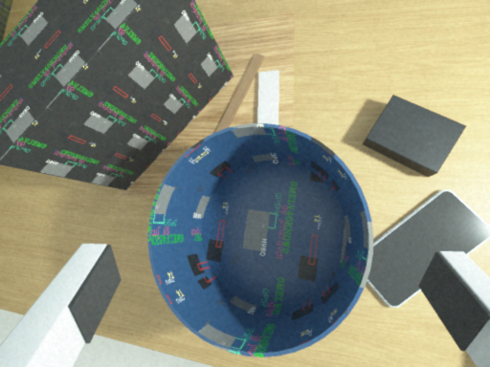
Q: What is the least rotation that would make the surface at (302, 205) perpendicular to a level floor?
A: about 90 degrees
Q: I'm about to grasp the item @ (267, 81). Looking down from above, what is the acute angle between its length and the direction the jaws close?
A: about 89 degrees
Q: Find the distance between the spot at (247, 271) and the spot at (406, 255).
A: about 19.1 cm
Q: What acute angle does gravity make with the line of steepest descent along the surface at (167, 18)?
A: about 0 degrees
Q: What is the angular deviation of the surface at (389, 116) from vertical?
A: about 90 degrees
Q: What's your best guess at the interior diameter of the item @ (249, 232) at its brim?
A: about 19.9 cm
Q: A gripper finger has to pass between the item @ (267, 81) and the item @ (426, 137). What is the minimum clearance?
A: about 11.1 cm
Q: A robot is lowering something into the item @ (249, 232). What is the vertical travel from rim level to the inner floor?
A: about 12.0 cm
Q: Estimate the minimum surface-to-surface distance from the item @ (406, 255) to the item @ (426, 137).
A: about 2.0 cm
